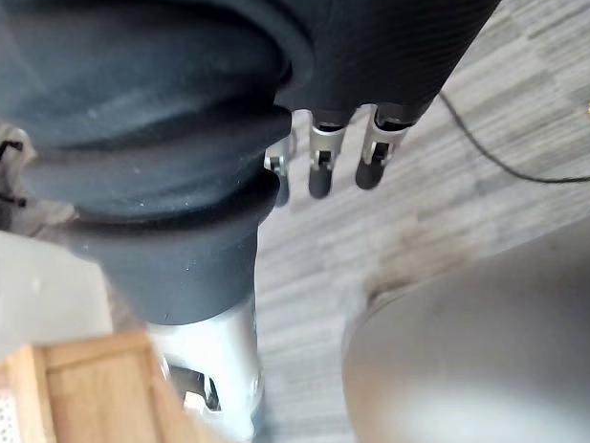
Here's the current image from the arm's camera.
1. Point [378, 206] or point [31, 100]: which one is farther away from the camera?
Point [378, 206]
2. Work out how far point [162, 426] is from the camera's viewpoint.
461mm
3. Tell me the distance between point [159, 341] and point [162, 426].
537mm
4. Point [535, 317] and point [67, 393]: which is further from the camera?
Point [67, 393]
